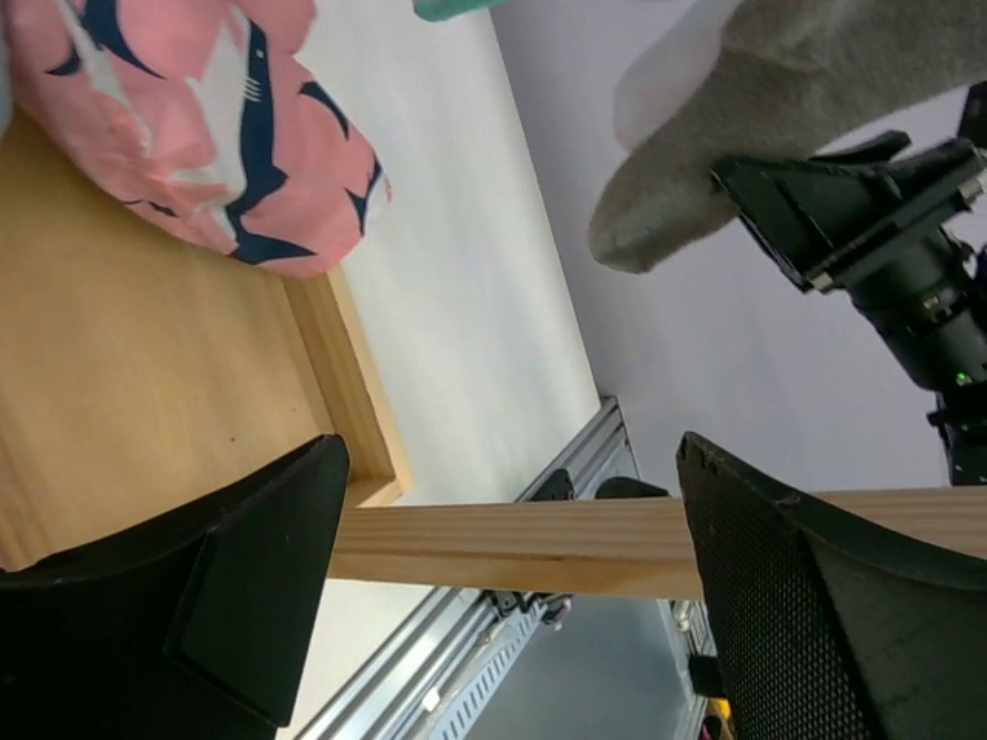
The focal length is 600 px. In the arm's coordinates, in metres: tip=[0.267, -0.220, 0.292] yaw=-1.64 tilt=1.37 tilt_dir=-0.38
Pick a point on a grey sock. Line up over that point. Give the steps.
Grey sock: at (835, 84)
Going straight down, the gripper lands at: (60, 509)
Gap right in the image ≈ 0.137 m
Gap up in the image ≈ 0.178 m
Image right, in the arm's axes = (cos(yaw), sin(yaw)) = (cos(-1.64), sin(-1.64)) = (-0.069, -0.998)
Image up, in the arm's axes = (-sin(yaw), cos(yaw)) = (0.998, -0.069)
Move = gap right × image right + gap up × image up = 0.137 × (-0.069, -0.998) + 0.178 × (0.998, -0.069) = (0.168, -0.149) m
Target = tip + move = (0.267, -0.220) + (0.168, -0.149) = (0.435, -0.369) m
Distance to move = √(0.168² + (-0.149)²) = 0.225 m
Lined up before moving (within 0.02 m)? 0.225 ≥ 0.02, so no
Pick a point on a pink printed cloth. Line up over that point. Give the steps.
Pink printed cloth: at (182, 104)
Going straight down, the gripper lands at: (60, 509)
Gap right in the image ≈ -0.027 m (measured in the arm's xy plane; from this camera angle, the point appears right of the landing spot)
Gap up in the image ≈ 0.173 m
Image right, in the arm's axes = (cos(yaw), sin(yaw)) = (cos(-1.64), sin(-1.64)) = (-0.069, -0.998)
Image up, in the arm's axes = (-sin(yaw), cos(yaw)) = (0.998, -0.069)
Move = gap right × image right + gap up × image up = -0.027 × (-0.069, -0.998) + 0.173 × (0.998, -0.069) = (0.175, 0.015) m
Target = tip + move = (0.267, -0.220) + (0.175, 0.015) = (0.442, -0.205) m
Distance to move = √(0.175² + 0.015²) = 0.176 m
Lined up before moving (within 0.02 m)? 0.176 ≥ 0.02, so no
